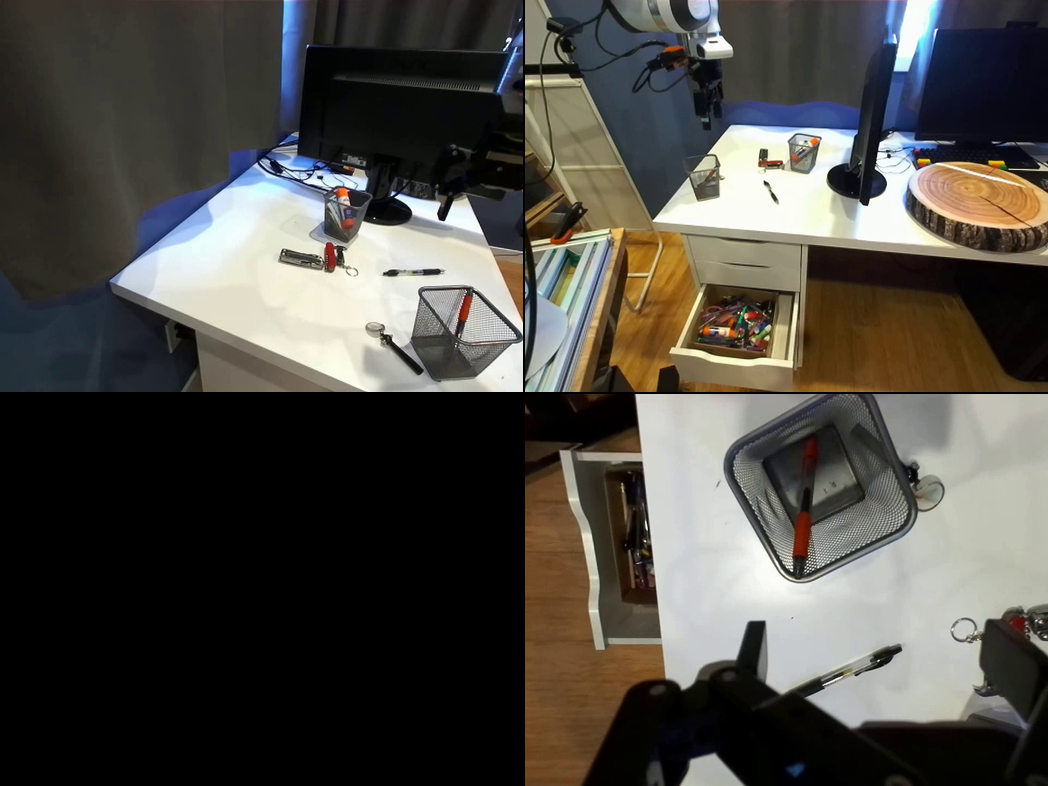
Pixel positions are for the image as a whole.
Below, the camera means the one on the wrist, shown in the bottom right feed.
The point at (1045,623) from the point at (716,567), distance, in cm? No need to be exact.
approx 32 cm
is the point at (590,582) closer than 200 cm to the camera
yep
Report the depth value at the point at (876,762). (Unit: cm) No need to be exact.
It's about 7 cm away.
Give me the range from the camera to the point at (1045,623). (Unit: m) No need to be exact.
0.37 m.
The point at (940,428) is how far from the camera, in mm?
342 mm, roughly.
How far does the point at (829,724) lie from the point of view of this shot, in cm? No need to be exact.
It's 9 cm away.
